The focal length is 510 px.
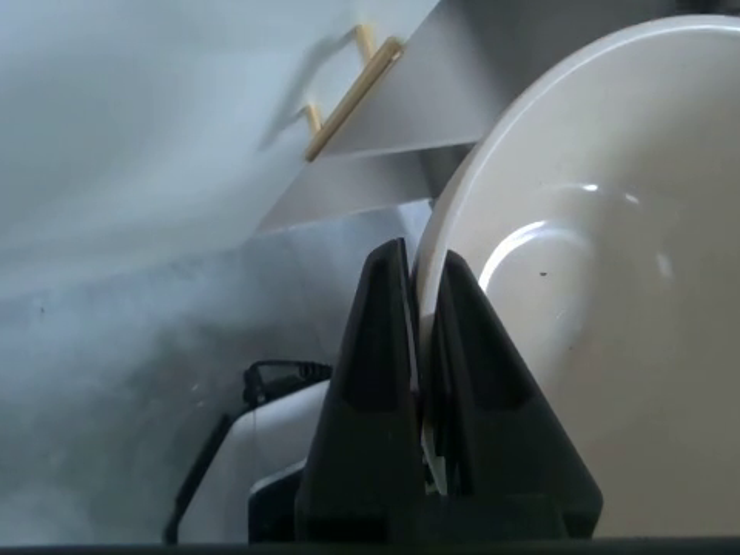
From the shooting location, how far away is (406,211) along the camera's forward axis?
3.369 ft

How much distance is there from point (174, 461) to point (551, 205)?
30.63 inches

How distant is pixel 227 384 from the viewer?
0.83 m

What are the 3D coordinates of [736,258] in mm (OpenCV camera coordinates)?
(121, -6, 163)

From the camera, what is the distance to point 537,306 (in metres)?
0.17

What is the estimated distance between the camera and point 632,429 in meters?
0.17

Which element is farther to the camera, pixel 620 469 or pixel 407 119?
pixel 407 119

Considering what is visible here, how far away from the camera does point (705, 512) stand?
143 millimetres

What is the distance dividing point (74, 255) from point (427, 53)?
46.3 centimetres

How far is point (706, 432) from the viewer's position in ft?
0.52

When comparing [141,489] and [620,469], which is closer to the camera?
[620,469]

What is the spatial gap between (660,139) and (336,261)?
2.653 feet

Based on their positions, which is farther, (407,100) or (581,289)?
(407,100)

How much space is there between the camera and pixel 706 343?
168 mm

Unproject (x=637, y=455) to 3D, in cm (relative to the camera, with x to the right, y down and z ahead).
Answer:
(8.7, 5.8, 16.0)

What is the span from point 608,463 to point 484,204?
9.4 centimetres

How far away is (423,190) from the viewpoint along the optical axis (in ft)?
2.98

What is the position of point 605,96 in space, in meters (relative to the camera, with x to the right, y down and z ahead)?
(0.063, -0.049, 0.133)

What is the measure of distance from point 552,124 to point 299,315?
0.79 meters

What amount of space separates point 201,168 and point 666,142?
1.050ft

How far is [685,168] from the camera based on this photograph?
158 mm
